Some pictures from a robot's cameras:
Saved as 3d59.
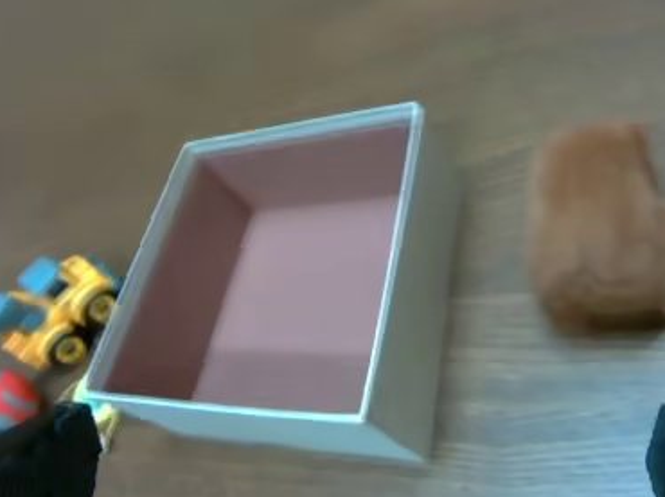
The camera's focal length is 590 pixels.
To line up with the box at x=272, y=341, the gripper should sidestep left.
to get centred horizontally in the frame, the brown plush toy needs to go left.
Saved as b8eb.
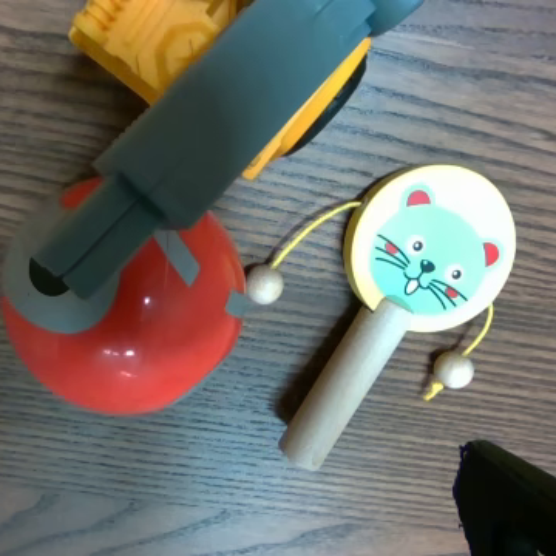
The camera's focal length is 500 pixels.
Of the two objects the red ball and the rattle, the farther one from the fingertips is the rattle.
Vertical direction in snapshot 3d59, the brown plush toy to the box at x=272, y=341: down.
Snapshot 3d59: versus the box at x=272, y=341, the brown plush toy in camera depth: closer
